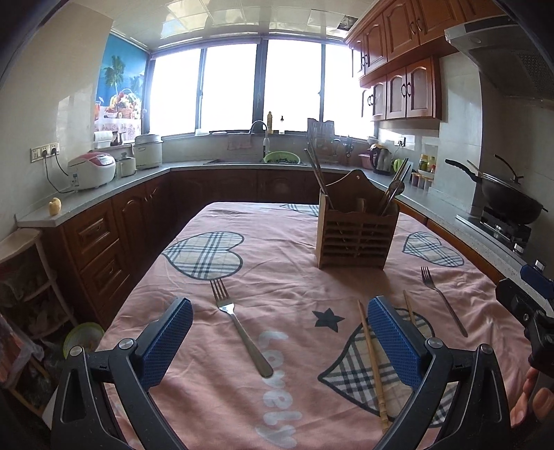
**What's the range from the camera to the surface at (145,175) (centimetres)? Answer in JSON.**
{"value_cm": 120.9}

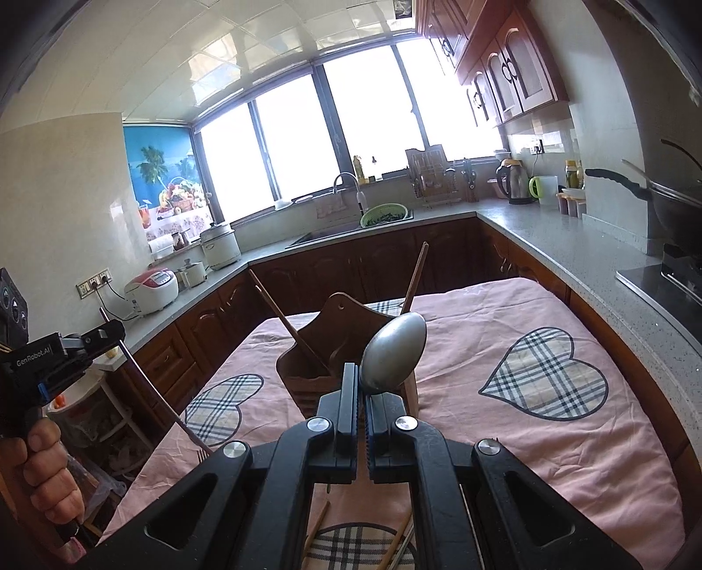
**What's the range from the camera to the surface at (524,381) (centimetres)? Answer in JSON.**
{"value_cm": 32.1}

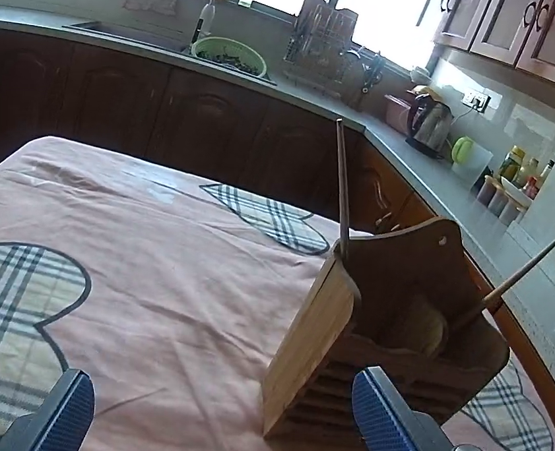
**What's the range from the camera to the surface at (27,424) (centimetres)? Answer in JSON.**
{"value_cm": 7.1}

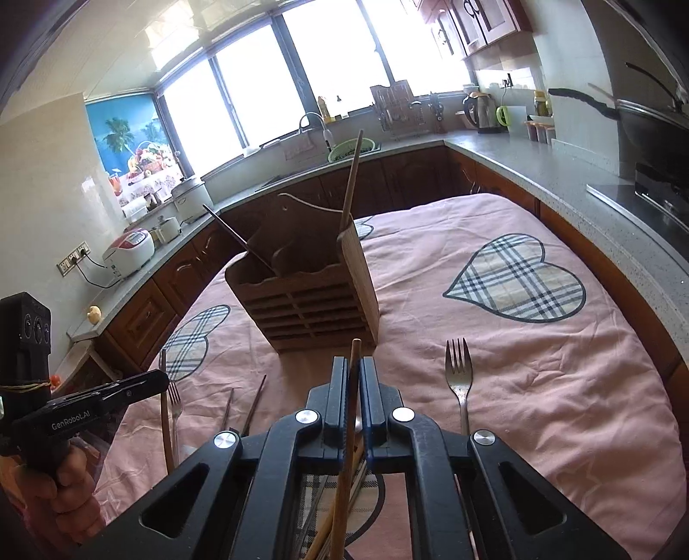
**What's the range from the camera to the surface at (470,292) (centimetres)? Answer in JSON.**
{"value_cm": 32.4}

